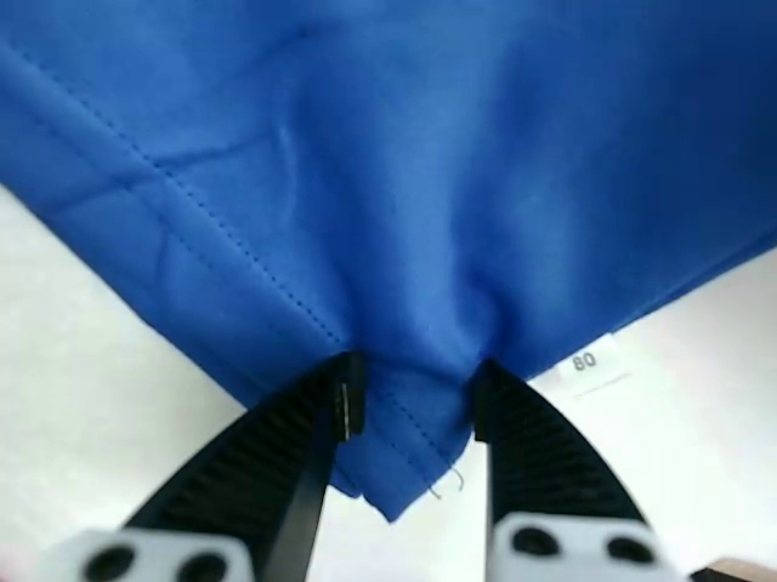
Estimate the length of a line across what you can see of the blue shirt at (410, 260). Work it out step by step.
Real span ~ 13.8 cm
Endpoints: (83, 260), (744, 260)
Span in the image = 744 - 83 = 661 px
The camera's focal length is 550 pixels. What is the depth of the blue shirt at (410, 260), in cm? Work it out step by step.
Depth = focal length * real span / span in the image = 550 * 13.8 / 661 = 11.5 cm
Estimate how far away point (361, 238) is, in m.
0.117
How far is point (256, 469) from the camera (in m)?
0.088
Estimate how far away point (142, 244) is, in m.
0.116
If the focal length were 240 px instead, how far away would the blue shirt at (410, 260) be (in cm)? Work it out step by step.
Depth = focal length * real span / span in the image = 240 * 13.8 / 661 = 5.0 cm
